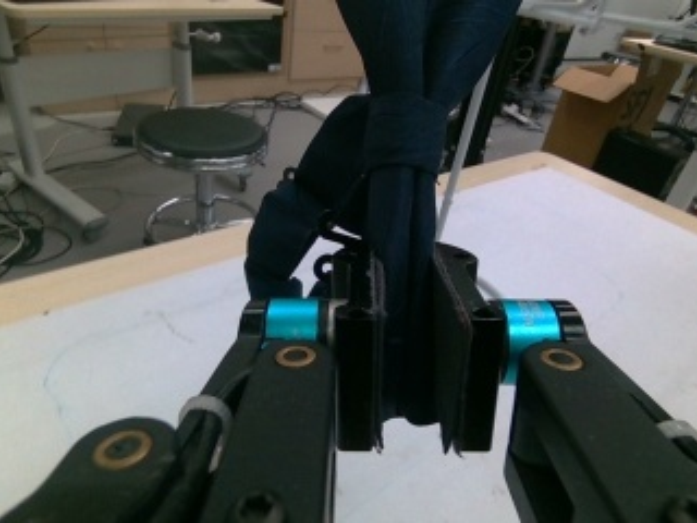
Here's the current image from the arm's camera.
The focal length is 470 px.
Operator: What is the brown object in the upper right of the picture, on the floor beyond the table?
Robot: An open cardboard box
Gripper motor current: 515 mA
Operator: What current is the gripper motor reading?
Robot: The gripper motor current reads 515 mA.
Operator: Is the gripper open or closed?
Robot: Mostly closed, around dark fabric
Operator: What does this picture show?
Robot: A black robot gripper with bright blue parts holds dark navy fabric above a white-topped table in a cluttered room.
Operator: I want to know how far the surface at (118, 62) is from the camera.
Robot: ~1647 mm
